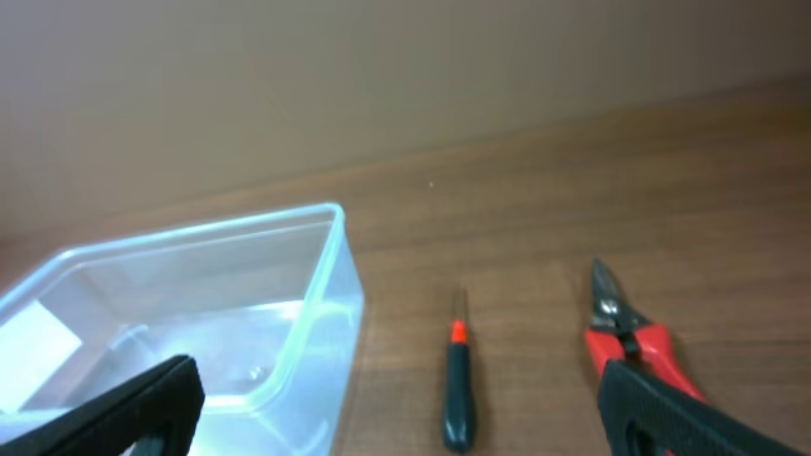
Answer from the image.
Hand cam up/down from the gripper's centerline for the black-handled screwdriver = down
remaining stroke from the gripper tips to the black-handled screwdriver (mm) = 113
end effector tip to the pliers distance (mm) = 235
